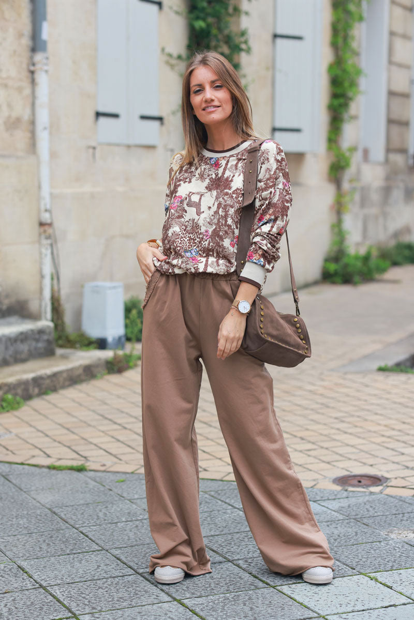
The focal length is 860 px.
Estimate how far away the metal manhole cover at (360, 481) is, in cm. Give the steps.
Edge pixels: (332, 480), (387, 480)
Real span ≈ 26.9 cm
Span in the image = 387 - 332 = 55 px
Depth = focal length * real span / span in the image = 860 * 26.9 / 55 = 420.6 cm
